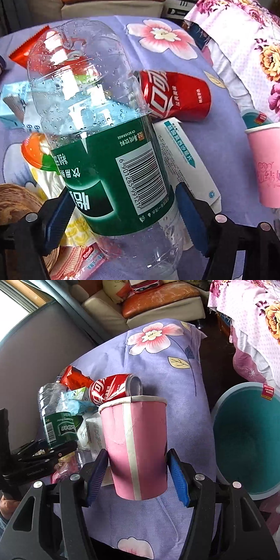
* **further back: pixel <50, 266> or the red aluminium cola can at <176, 98>:** The red aluminium cola can at <176, 98>.
* **pixel <109, 192> z-depth:** 8.2 cm.
* **pixel <94, 146> depth estimate:** 7.8 cm.
* **the purple flowered tablecloth at <221, 106> depth estimate:** 25.3 cm.
* **the red aluminium cola can at <176, 98> → the purple flowered tablecloth at <221, 106> length:** 12.0 cm.
